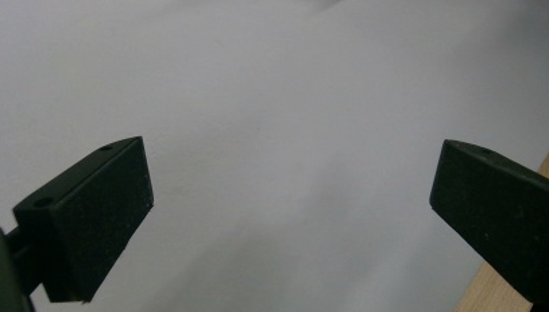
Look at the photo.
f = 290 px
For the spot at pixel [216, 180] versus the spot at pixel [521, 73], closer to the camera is the spot at pixel [216, 180].
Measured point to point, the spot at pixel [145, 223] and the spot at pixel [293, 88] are 5 inches apart.
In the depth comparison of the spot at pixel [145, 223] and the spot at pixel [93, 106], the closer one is the spot at pixel [145, 223].
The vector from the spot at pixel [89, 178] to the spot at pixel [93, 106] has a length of 5 inches.
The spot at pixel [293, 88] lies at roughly 8 inches from the camera.
